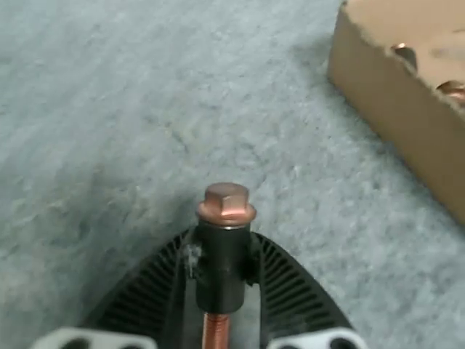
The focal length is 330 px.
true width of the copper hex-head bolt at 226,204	1.7 cm.
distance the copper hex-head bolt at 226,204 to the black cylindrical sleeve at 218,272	2.3 cm.
